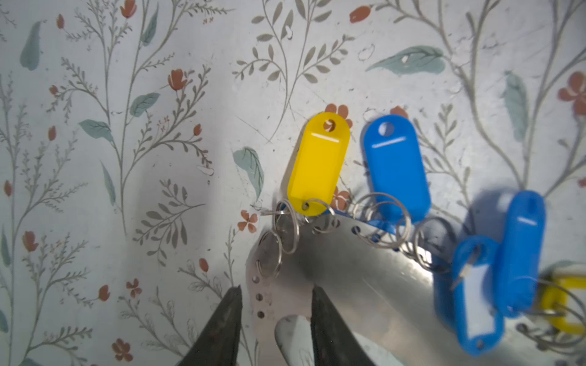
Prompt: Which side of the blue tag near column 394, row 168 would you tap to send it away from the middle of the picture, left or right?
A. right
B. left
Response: B. left

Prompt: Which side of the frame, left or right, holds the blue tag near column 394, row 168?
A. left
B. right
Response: B. right

